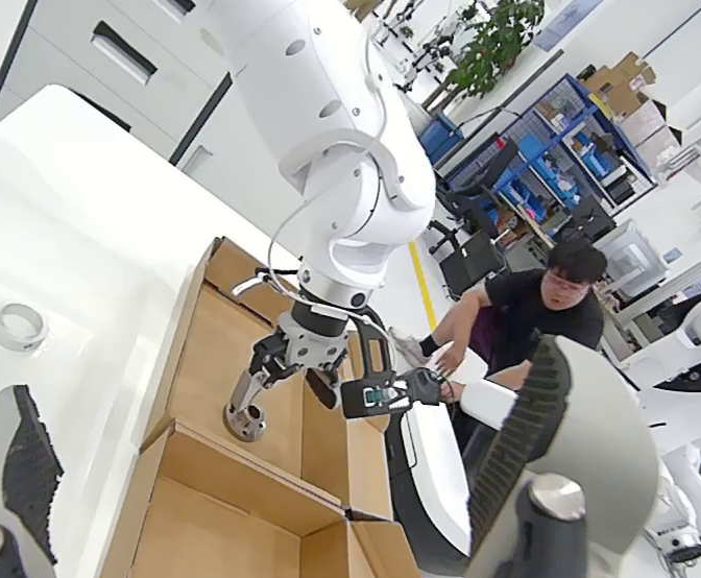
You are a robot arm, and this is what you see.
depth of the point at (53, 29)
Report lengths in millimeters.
945
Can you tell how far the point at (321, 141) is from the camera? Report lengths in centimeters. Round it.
41
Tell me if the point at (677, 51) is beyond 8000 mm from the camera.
No.
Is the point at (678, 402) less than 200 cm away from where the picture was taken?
Yes.
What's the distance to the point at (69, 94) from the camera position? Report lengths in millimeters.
775
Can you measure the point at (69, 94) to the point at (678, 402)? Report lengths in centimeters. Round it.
155
